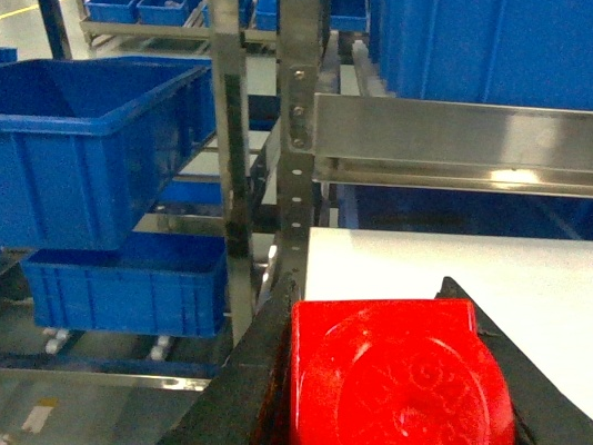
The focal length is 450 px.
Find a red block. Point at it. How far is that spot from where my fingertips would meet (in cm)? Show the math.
Where the fingertips would meet: pixel (362, 289), depth ≈ 10.1 cm
Red block: pixel (392, 379), depth ≈ 6.3 cm
Ahead = object depth - fingertip depth = 6.3 - 10.1 = -3.8 cm
Right of the fingertips ≈ 0.1 cm
Down from the fingertips ≈ 0.5 cm
Straight-line distance = √(ahead² + right² + down²) = √((-3.8)² + 0.1² + 0.5²) = 3.8 cm
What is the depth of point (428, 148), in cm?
47.2
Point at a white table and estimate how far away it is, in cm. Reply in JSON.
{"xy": [495, 266], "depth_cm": 49.6}
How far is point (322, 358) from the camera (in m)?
0.066
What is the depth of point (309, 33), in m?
0.535
